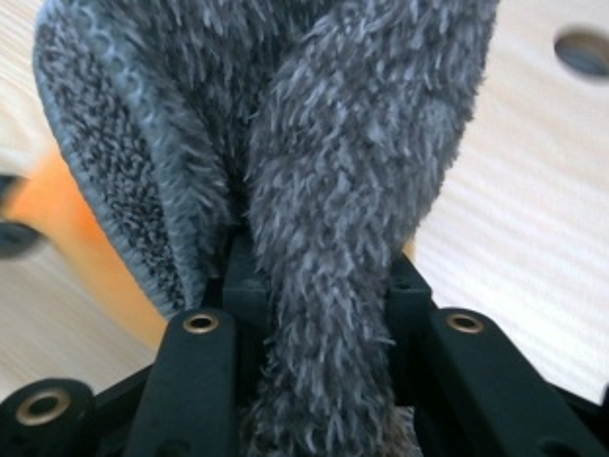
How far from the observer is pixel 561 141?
272mm

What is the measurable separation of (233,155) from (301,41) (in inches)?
1.05

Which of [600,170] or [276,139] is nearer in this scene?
[276,139]

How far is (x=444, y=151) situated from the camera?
7.9 centimetres

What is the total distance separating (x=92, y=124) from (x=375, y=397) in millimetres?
72

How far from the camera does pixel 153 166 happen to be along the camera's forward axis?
0.272ft

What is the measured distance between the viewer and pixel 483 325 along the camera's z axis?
0.245 feet

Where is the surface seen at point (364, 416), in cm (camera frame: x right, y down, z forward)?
(1.0, 3.1, 7.0)

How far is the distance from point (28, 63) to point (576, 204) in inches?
13.91

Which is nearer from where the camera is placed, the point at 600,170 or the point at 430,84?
the point at 430,84

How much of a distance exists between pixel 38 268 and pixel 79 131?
0.168m

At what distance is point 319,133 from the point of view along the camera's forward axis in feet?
0.249

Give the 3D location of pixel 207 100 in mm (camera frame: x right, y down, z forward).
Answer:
(-20, -26, 85)

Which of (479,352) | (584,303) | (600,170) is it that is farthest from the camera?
(600,170)

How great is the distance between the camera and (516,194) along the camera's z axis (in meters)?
0.253

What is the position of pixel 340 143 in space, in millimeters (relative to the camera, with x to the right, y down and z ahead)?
(6, -15, 75)

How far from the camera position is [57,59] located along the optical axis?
7.5cm

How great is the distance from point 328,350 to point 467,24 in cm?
5.9

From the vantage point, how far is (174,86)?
0.081 metres

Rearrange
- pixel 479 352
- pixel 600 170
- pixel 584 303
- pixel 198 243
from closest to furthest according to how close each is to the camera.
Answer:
pixel 479 352, pixel 198 243, pixel 584 303, pixel 600 170

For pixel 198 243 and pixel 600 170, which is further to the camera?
pixel 600 170

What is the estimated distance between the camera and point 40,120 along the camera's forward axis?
251 mm

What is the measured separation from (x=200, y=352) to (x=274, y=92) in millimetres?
48
